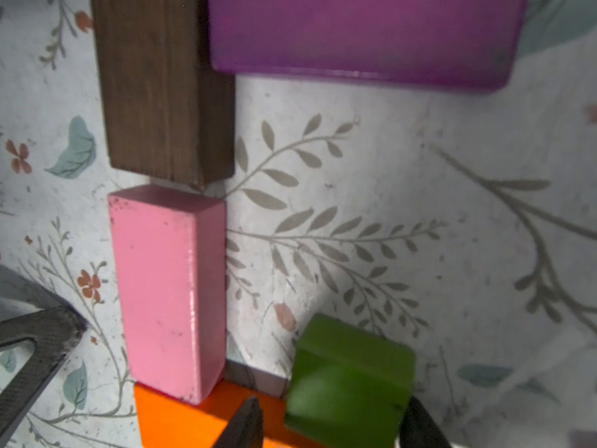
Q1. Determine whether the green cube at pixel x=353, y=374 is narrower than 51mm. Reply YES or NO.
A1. YES

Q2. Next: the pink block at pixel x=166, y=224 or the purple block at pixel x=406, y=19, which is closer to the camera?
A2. The purple block

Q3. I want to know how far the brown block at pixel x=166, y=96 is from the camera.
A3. 74mm

